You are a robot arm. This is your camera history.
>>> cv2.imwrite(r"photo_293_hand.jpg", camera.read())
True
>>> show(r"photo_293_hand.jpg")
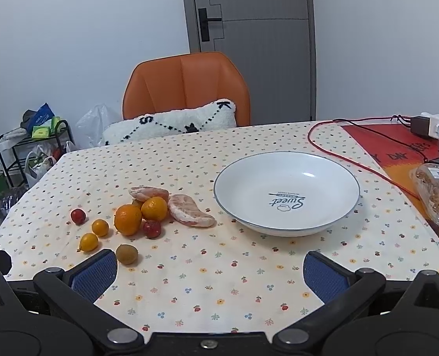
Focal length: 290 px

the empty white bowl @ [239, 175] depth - 45.9 cm.
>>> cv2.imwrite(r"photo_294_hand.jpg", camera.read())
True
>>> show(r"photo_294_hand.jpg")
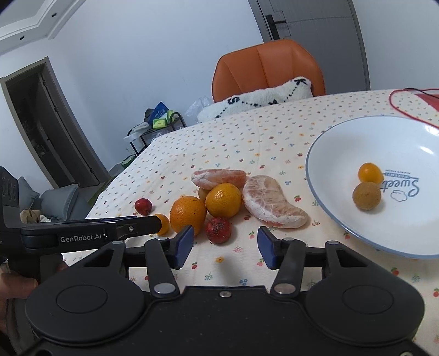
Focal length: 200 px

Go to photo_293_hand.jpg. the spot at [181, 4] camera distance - 168.6 cm.
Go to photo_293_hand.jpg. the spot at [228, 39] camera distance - 182.4 cm.
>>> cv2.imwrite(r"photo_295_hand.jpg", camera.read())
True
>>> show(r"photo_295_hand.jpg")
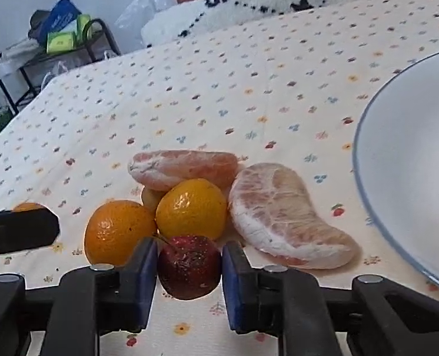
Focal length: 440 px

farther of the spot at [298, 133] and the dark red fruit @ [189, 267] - The spot at [298, 133].
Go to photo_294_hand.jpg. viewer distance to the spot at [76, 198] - 127.6 cm.
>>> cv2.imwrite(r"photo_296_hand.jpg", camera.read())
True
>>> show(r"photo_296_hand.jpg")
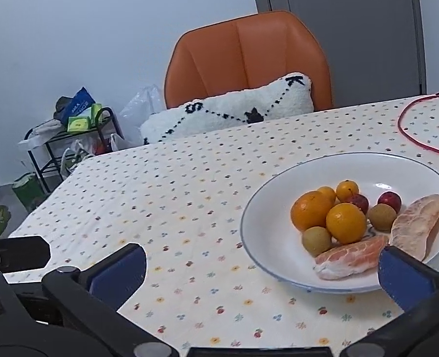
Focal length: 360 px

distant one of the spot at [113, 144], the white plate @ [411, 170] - The spot at [113, 144].
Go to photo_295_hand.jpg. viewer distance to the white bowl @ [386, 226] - 16.1 cm.
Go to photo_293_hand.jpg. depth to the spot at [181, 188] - 48.9 cm.
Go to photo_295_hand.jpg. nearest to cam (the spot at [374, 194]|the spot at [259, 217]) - The spot at [374, 194].
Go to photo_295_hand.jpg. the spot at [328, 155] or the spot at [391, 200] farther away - The spot at [328, 155].
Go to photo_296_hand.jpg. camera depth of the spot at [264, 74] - 103.5 cm.
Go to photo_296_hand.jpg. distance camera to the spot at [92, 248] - 44.3 cm.
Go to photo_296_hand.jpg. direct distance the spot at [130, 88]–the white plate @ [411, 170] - 198.2 cm.
